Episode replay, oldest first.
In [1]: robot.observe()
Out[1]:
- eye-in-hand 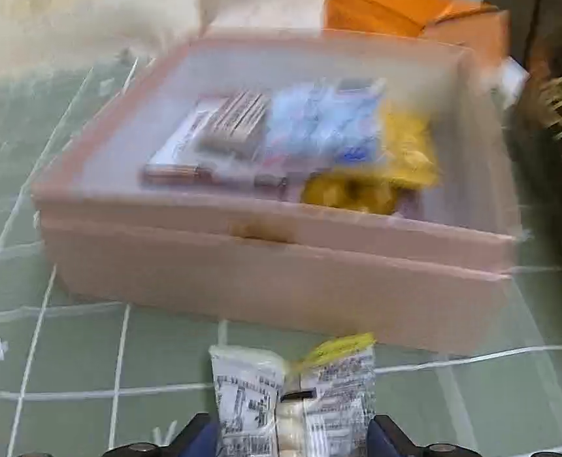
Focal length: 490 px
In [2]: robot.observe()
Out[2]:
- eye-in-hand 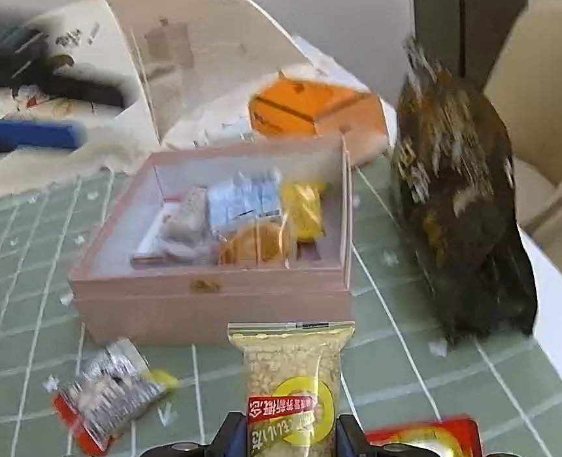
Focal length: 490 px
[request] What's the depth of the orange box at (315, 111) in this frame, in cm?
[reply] 50.0 cm.
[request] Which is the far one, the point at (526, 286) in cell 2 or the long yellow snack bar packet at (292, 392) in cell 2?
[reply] The point at (526, 286) in cell 2.
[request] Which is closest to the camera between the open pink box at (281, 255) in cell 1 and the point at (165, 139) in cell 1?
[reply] The open pink box at (281, 255) in cell 1.
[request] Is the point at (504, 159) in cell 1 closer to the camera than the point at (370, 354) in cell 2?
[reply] Yep.
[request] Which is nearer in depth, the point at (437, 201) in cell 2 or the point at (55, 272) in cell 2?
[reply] The point at (437, 201) in cell 2.
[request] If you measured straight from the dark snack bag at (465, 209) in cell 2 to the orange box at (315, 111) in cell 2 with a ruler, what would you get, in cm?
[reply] 25.1 cm.
